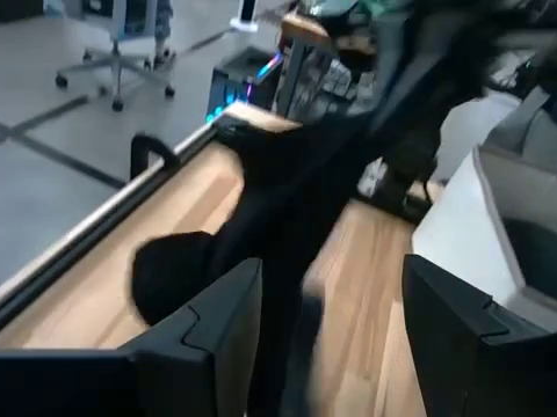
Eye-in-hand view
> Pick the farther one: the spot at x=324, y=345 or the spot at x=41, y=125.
The spot at x=41, y=125
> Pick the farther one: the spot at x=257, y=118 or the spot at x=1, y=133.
The spot at x=1, y=133
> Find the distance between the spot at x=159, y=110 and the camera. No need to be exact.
2.4 metres
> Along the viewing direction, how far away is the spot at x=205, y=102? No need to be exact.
2.7 metres
